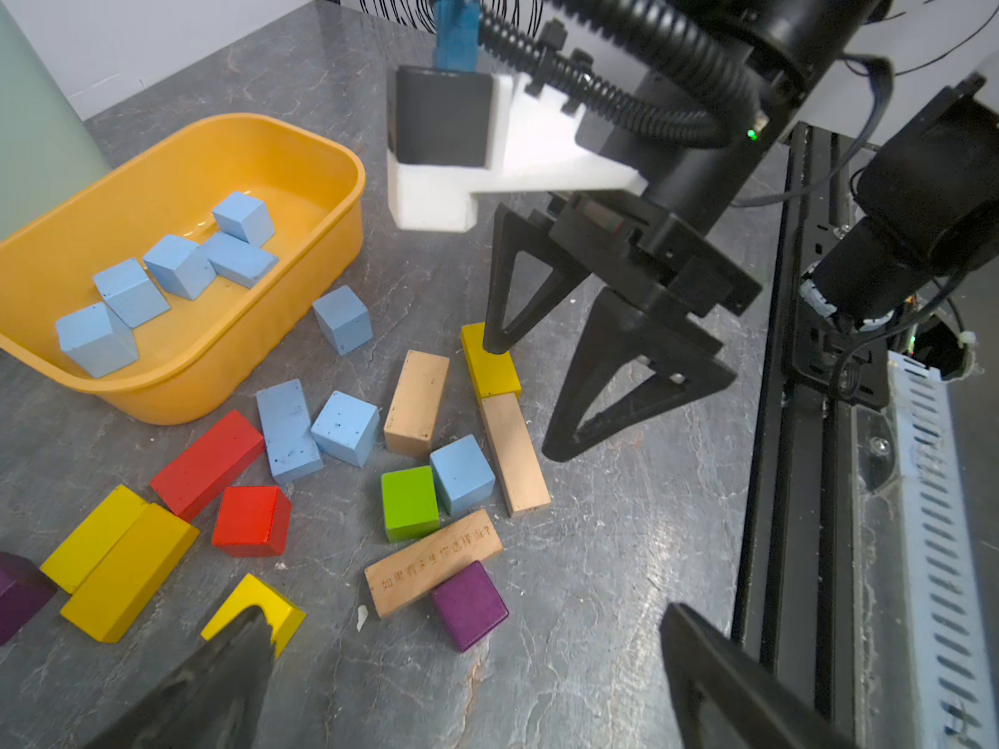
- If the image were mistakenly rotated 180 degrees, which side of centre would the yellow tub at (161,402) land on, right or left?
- right
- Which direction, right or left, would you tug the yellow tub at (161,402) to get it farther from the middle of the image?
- left
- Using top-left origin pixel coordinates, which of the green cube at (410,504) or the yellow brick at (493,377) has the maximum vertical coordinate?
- the green cube
